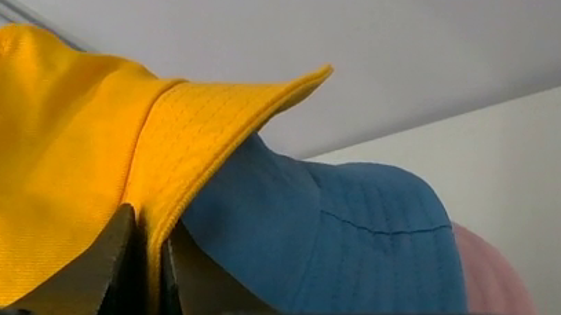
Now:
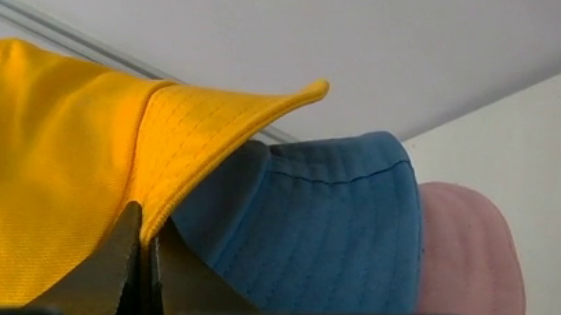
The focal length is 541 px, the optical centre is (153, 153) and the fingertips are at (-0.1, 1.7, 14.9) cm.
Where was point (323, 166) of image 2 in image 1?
[363, 208]
